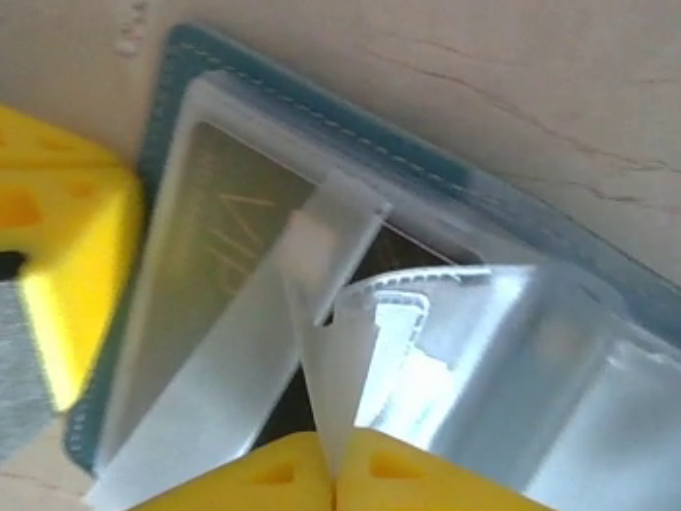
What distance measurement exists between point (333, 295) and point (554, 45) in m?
0.050

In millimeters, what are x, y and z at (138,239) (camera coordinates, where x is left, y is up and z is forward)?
(38, 3, 142)

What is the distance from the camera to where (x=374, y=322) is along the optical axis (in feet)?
0.386

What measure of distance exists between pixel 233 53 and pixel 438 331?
5.8 centimetres

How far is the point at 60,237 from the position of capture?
115 millimetres

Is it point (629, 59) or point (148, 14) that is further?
point (148, 14)

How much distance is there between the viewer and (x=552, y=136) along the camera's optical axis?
0.116m

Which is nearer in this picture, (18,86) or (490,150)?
(490,150)

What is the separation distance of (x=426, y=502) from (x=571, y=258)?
5.8 cm

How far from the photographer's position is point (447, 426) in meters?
0.131

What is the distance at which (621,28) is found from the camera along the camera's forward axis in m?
0.107

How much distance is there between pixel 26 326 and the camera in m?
0.111

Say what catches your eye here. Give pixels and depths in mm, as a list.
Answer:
- VIP card (215, 231): 132 mm

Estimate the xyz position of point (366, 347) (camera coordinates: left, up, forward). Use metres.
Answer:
(-0.004, -0.013, 0.112)

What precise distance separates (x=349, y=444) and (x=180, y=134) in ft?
0.211

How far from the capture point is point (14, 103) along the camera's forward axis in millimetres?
148

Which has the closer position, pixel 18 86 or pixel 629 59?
pixel 629 59

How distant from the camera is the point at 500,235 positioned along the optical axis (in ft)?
0.385
